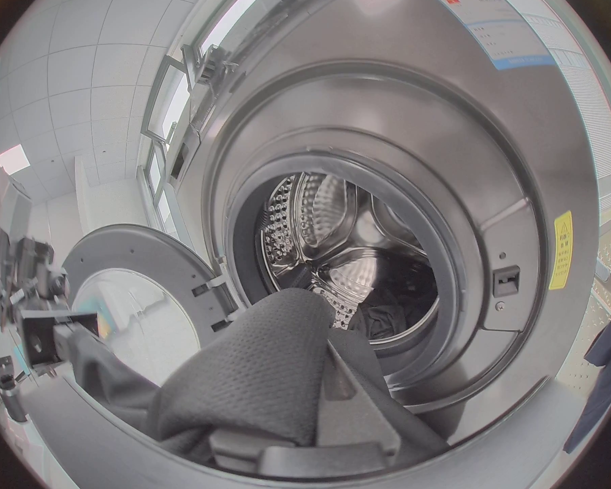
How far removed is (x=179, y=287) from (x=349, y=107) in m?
0.355

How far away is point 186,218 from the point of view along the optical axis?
346 millimetres

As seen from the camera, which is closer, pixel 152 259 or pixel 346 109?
pixel 346 109

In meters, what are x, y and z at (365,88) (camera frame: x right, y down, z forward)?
(0.043, -0.109, 0.094)

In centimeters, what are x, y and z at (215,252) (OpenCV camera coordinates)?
(-17.6, 1.7, 32.2)

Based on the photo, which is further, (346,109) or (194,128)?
(194,128)

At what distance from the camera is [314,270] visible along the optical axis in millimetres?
580

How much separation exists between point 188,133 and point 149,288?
10.81 inches

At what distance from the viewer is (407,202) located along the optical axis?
110mm

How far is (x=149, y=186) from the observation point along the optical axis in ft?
8.940

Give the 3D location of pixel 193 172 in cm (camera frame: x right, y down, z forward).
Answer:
(-19.4, -12.3, 25.8)

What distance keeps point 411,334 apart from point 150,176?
4434 millimetres

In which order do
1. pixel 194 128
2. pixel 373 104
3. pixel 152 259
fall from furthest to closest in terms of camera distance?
pixel 152 259 → pixel 194 128 → pixel 373 104

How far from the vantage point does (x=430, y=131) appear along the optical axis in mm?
86

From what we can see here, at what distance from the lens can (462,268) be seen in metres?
0.102

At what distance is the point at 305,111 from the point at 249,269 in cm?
26.1

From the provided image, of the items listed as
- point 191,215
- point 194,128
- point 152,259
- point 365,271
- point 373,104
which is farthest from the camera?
point 365,271

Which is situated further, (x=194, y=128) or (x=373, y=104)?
(x=194, y=128)

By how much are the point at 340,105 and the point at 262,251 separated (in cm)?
28.3

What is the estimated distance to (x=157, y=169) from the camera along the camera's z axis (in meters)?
2.348

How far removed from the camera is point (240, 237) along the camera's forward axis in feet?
0.883

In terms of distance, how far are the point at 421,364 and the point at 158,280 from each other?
1.328 feet

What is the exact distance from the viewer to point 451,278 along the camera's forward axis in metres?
0.107
